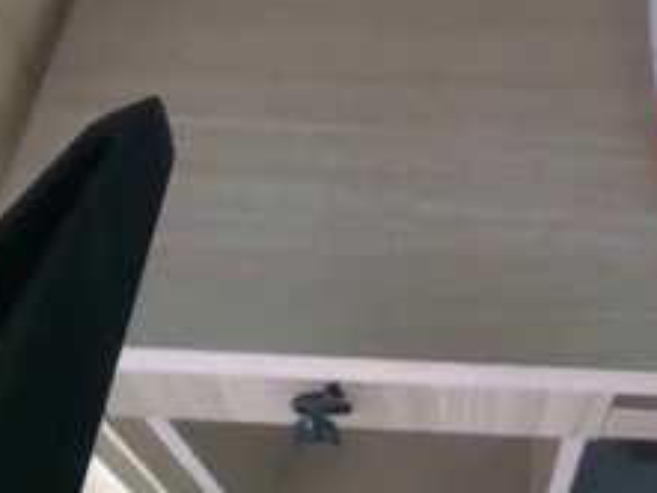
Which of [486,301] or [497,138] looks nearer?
[486,301]

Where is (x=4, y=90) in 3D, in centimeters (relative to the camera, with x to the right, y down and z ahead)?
(-17.0, -8.2, 54.3)

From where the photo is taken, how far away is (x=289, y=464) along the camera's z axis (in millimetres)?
1020

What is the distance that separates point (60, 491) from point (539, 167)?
1.355ft

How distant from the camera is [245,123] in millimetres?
520

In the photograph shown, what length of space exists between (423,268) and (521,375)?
0.067m

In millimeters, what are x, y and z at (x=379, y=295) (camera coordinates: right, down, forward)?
(23, 23, 464)

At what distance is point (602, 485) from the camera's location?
1.094 m

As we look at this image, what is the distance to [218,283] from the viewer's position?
47.5 centimetres

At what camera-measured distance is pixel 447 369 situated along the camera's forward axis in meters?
0.445

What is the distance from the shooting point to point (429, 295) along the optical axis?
46.1 cm

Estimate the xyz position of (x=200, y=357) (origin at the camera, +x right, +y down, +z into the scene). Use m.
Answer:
(-0.057, 0.049, 0.462)

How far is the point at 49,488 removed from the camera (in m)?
0.102

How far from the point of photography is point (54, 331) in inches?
3.94

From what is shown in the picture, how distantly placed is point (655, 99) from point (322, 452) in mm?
613

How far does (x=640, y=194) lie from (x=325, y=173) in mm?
156

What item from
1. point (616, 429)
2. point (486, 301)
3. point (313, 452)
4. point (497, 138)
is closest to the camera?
point (486, 301)

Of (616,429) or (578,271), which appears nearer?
(578,271)

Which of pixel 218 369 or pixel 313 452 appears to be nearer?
pixel 218 369

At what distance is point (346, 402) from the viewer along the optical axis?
49.4cm

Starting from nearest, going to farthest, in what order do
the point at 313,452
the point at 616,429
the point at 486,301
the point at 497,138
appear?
the point at 486,301
the point at 497,138
the point at 616,429
the point at 313,452

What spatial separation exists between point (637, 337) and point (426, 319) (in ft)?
0.311

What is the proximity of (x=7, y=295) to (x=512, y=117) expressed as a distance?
0.433m
